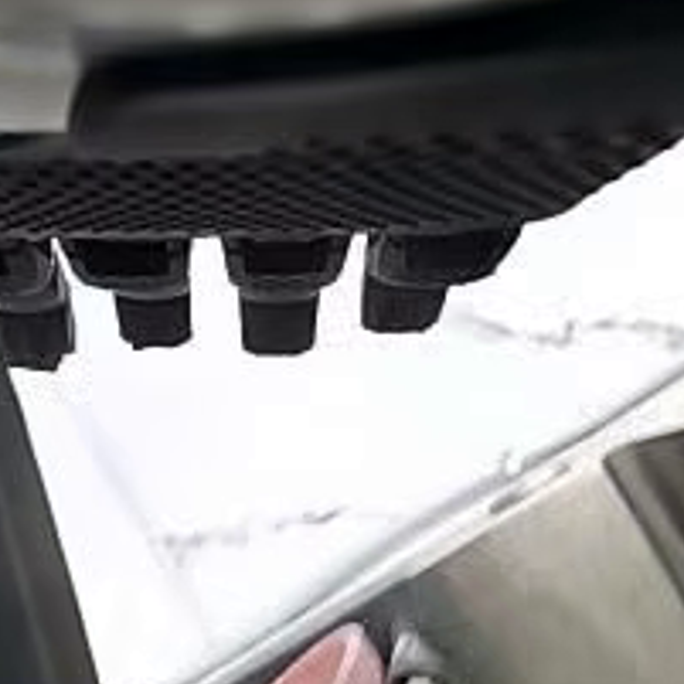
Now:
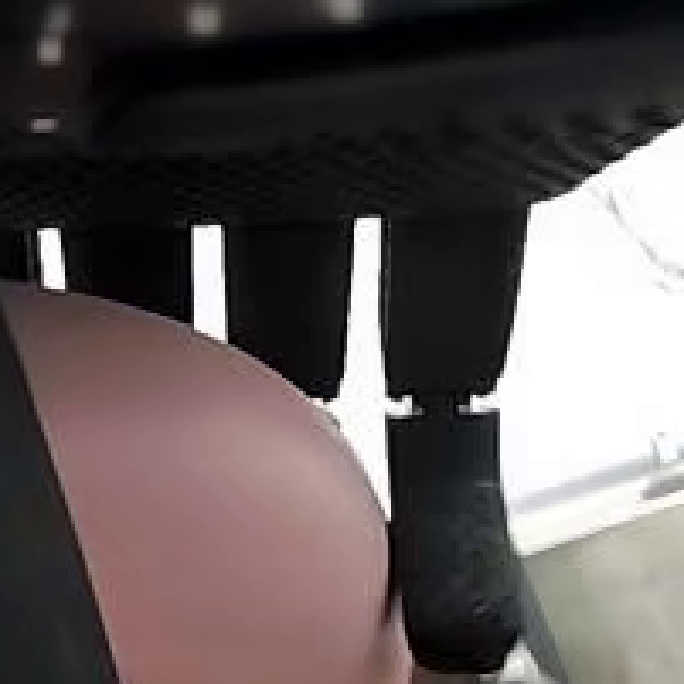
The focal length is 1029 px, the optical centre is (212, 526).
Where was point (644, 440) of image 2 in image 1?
[495, 460]
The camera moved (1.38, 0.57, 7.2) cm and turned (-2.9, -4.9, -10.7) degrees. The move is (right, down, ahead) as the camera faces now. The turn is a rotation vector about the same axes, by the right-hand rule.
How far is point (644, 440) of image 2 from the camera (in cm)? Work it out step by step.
Match in image 1: (495, 460)
Lens distortion: small
With the camera's turn undone = (495, 460) rotated by (2.9, 4.9, 10.7) degrees = (605, 469)
Disparity in x = 605 − 644 = -39 px
Pixels from centre = 605 − 212 = 393 px
Depth = (focal length × move right − pixels from centre × move ahead) ÷ disparity = (1029 × 1.38 − 393 × 7.2) ÷ (-39) = (1420.02 − 2829.6) ÷ (-39) = -1409.58 ÷ (-39) = 36.1 cm
